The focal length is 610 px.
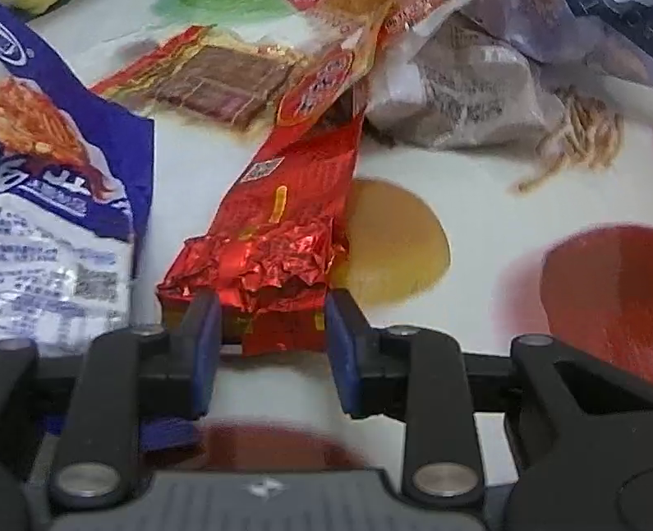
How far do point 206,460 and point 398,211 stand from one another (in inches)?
4.66

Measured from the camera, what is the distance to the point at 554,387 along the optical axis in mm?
81

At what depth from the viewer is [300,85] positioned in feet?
0.880

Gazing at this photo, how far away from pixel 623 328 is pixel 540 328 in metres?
0.031

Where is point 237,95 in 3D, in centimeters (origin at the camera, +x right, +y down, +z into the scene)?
(-4.1, -7.8, 27.0)

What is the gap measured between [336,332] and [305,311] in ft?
0.102

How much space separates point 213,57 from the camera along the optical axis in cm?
29.2

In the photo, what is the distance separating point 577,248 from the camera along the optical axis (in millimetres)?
217

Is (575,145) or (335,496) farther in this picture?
(575,145)

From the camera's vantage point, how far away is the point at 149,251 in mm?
209

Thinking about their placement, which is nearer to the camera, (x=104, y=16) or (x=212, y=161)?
(x=212, y=161)

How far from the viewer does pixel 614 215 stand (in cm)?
22.9

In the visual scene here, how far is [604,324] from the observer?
192 mm

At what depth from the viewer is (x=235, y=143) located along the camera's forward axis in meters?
0.252

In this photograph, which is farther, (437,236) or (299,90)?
(299,90)

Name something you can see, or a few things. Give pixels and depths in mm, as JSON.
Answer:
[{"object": "fruit-print worktop", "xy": [465, 177], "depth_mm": 243}, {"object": "crinkled red foil packet", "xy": [272, 242], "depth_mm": 157}]

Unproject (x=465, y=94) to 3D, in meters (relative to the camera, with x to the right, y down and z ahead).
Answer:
(0.061, -0.072, 0.252)
